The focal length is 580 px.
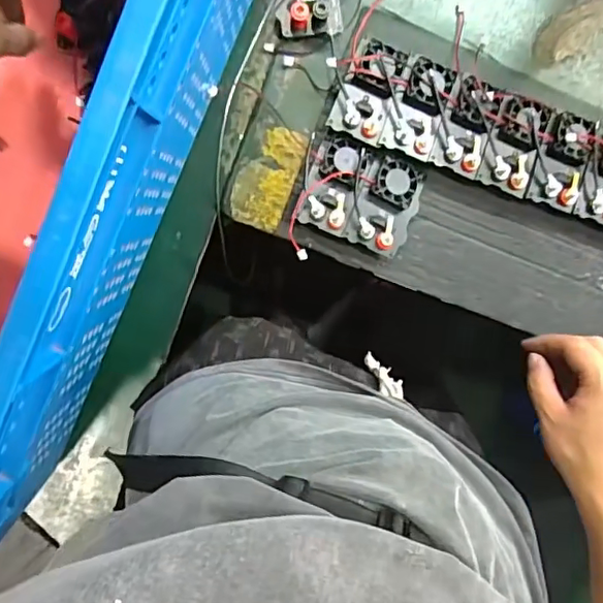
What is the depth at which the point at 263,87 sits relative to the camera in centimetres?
53.9

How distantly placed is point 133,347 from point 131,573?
37.3 centimetres

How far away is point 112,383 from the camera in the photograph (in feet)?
1.89

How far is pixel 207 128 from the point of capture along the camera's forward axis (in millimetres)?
526

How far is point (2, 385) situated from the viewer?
0.26 meters

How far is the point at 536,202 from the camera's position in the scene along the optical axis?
55.2cm

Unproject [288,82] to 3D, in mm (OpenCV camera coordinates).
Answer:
(-12, -202, 539)

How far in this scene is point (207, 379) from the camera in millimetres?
469

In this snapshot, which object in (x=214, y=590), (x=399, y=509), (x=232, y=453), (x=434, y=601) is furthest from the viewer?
(x=232, y=453)

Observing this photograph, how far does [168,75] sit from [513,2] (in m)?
0.38

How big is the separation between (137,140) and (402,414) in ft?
0.89

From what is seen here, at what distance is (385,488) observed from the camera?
0.35m

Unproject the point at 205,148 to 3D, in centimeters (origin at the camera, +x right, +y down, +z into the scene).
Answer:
(-8.6, -13.9, 53.0)

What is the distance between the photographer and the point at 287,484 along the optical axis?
359mm

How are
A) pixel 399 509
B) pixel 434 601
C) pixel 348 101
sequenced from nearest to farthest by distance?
pixel 434 601 < pixel 399 509 < pixel 348 101

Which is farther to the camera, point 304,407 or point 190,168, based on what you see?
point 190,168

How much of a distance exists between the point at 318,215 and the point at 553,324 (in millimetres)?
267

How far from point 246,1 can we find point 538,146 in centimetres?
29.2

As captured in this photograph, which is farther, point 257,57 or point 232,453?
point 257,57

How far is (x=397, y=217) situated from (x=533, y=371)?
184mm

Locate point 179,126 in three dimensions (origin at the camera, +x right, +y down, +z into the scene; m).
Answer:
(-0.093, -0.133, 0.445)

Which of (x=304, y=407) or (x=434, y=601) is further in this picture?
(x=304, y=407)

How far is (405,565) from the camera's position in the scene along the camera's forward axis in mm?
307
